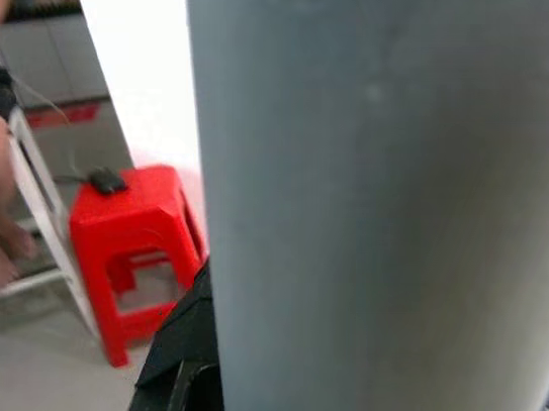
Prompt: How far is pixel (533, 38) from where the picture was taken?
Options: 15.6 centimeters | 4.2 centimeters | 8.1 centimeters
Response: 4.2 centimeters

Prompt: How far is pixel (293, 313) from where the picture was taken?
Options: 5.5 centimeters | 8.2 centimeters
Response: 5.5 centimeters

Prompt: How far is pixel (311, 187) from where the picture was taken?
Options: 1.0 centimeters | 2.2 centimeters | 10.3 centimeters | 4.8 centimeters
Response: 4.8 centimeters

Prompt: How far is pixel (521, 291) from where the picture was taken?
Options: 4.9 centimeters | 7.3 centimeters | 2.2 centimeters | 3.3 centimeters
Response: 4.9 centimeters

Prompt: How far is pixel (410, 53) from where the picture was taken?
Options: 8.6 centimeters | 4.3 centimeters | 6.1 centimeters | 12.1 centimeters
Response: 4.3 centimeters

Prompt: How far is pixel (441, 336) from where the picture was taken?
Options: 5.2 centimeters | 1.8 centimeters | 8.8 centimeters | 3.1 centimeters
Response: 5.2 centimeters

